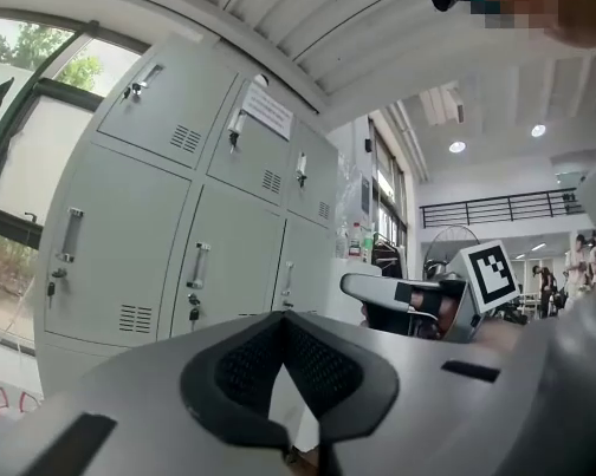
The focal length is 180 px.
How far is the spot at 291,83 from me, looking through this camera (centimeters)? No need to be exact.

123

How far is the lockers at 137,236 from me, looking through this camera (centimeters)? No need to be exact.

29

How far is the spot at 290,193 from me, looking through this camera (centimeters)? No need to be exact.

62

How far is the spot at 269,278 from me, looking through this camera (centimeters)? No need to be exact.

55

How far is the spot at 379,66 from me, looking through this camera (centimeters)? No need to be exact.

108

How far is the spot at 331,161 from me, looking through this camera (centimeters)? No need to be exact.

83

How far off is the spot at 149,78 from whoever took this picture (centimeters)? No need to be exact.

27

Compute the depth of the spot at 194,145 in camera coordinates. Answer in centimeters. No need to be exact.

38

